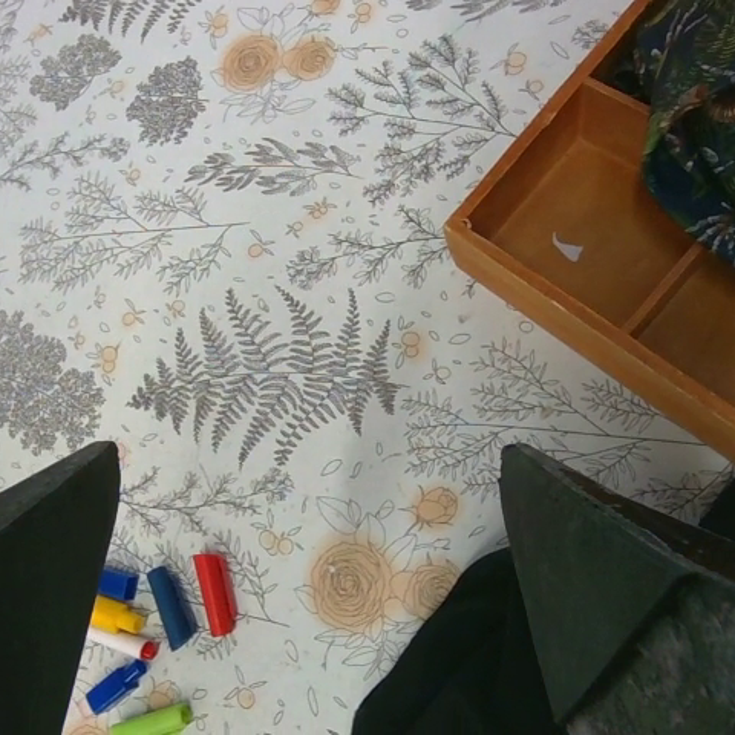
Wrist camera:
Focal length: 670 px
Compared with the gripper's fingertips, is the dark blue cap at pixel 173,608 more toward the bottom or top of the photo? bottom
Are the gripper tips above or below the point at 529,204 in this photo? below
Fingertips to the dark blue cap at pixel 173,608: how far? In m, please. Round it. 0.23
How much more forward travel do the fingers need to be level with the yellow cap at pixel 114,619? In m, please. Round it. 0.04
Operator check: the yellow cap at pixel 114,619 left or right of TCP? left
